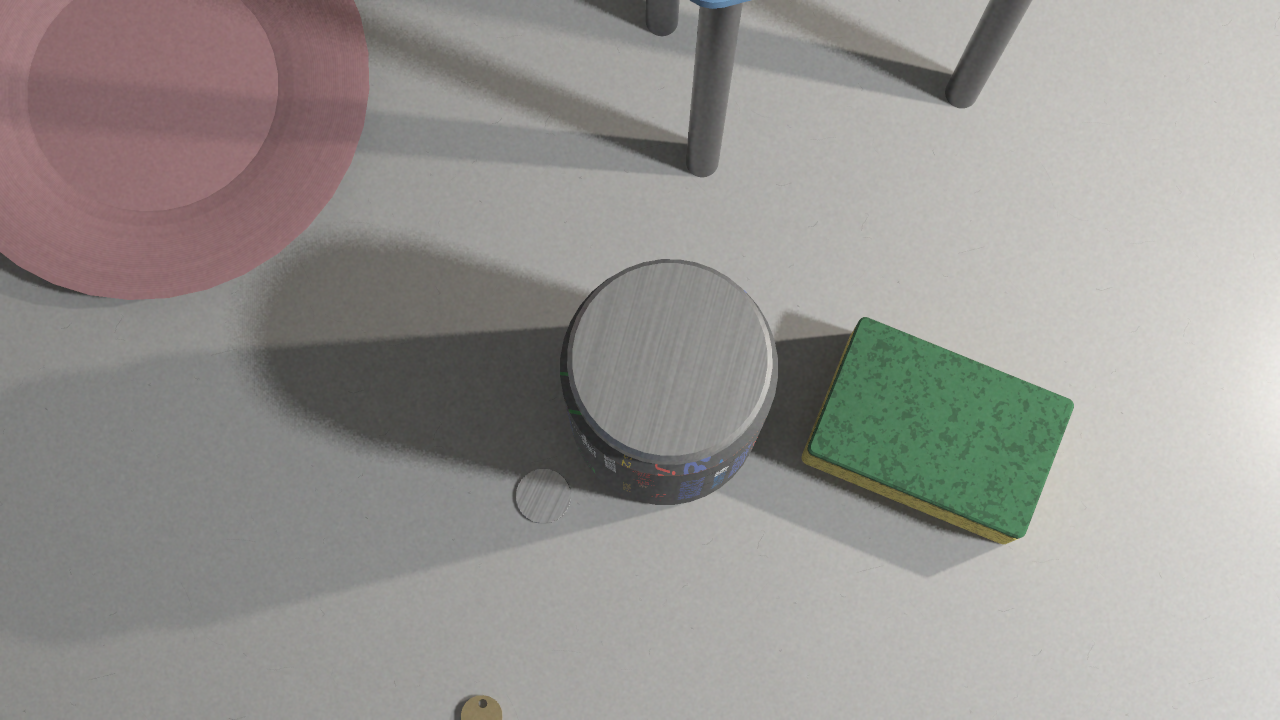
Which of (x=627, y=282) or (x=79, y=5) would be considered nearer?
(x=627, y=282)

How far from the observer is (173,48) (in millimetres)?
938

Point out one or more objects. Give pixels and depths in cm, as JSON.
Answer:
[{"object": "sponge", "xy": [938, 431], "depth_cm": 87.3}, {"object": "jar", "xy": [667, 380], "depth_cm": 76.9}]

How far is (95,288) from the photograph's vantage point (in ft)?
2.979

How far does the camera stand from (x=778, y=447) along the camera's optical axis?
91.2 cm

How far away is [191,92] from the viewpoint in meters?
0.935

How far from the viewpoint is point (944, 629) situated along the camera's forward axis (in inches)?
35.37

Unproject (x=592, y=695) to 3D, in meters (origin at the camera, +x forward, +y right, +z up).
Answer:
(0.893, -0.021, -0.148)

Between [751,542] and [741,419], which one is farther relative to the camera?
[751,542]

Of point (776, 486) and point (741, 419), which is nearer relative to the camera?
point (741, 419)

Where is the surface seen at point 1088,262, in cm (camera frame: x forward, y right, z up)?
(92.6, 20.6, 4.5)

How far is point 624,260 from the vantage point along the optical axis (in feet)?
3.039

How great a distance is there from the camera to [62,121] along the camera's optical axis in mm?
933

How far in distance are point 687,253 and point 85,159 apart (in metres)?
0.280

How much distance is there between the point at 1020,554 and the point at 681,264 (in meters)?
0.235

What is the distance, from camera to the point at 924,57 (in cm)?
94.2

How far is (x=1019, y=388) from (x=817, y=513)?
0.106 metres

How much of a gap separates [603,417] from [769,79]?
0.796ft
